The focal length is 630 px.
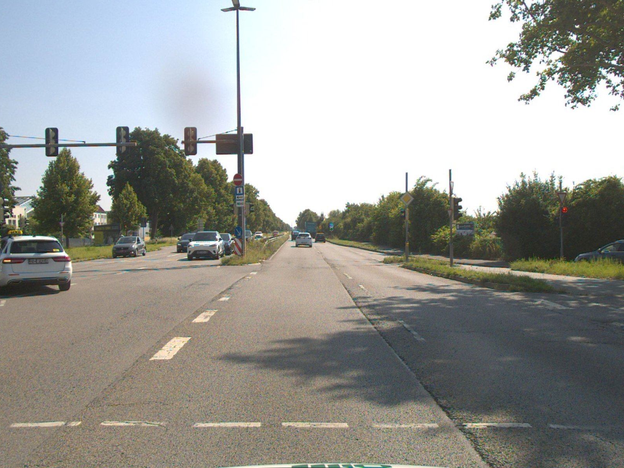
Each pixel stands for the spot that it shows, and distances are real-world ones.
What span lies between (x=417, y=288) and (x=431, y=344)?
319 inches

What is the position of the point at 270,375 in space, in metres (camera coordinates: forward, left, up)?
(6.66, 0.44, -1.43)

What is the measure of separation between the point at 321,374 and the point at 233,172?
81.9 feet

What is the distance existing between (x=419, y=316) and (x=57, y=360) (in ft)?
20.1

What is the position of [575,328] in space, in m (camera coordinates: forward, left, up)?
(9.72, -4.05, -1.38)

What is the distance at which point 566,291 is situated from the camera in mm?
14417

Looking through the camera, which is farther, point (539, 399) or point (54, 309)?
point (54, 309)

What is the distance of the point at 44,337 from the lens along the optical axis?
359 inches

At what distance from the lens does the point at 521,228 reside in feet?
137

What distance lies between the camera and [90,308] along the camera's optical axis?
12.6 m

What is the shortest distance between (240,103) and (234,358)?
24.9m

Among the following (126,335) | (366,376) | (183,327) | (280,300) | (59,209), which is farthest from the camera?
(59,209)

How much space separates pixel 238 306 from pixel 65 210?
60930 millimetres

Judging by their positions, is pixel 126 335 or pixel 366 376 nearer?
pixel 366 376

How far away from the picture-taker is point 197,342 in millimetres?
8535

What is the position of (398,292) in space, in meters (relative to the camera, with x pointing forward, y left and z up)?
(15.32, -2.10, -1.36)

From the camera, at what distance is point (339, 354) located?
25.4 ft

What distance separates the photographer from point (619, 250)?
2664cm

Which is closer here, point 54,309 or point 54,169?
point 54,309

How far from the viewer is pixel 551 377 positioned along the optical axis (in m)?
6.60

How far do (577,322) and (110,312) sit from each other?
8.21m

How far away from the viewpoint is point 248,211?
32.2 meters

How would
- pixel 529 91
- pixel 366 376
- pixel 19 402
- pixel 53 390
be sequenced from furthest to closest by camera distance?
pixel 529 91
pixel 366 376
pixel 53 390
pixel 19 402
